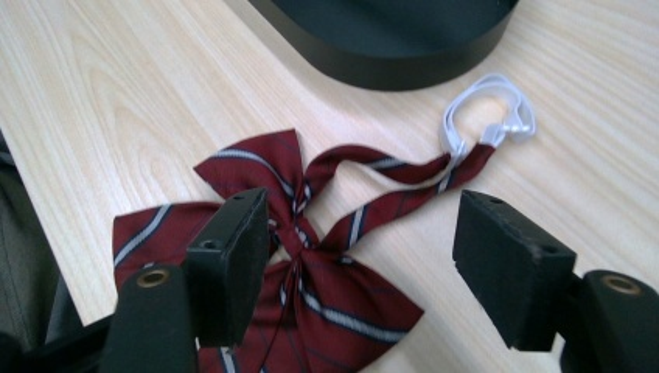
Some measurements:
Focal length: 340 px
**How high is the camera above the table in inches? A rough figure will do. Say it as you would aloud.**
seven inches

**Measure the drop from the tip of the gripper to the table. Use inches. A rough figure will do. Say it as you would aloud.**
three inches

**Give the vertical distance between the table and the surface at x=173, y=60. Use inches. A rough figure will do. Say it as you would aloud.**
zero inches

